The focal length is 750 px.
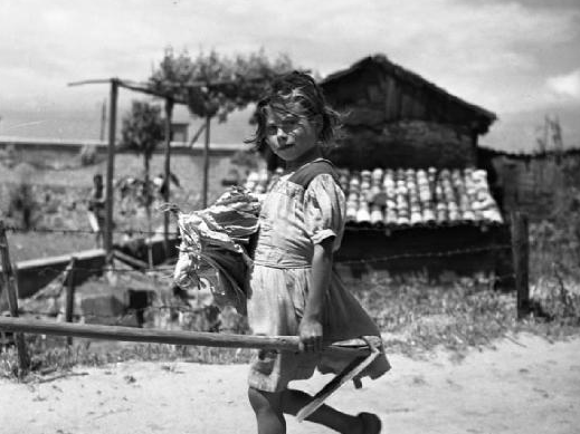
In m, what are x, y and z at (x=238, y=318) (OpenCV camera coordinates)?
(-0.45, 0.89, 6.55)

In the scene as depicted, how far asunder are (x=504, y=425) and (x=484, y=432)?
0.62 ft

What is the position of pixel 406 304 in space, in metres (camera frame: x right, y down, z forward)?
(1.20, 0.90, 7.79)

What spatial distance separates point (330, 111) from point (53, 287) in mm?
6833

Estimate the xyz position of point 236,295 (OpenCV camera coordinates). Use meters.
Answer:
(-0.22, 0.33, 3.14)

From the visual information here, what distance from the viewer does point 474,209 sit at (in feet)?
34.0

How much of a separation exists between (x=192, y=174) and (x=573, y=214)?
1176 cm

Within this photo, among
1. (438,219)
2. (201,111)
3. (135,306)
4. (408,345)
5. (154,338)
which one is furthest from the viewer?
(201,111)

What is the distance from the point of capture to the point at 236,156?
20643 millimetres

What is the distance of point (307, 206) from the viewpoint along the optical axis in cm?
293

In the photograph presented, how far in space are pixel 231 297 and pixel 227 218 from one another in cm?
34

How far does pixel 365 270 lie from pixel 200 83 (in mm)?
4672

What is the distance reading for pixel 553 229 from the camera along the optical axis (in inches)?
509

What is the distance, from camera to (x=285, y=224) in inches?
118

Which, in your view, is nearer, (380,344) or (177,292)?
(380,344)

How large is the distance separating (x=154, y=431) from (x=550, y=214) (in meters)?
10.5

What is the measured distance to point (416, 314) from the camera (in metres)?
6.91

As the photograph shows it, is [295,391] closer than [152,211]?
Yes

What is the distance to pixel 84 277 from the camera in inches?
436

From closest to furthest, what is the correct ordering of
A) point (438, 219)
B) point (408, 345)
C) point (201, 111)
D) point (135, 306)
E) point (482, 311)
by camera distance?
point (408, 345) < point (482, 311) < point (135, 306) < point (438, 219) < point (201, 111)

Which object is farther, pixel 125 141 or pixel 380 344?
pixel 125 141

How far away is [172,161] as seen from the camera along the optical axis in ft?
69.9

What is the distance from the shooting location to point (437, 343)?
227 inches
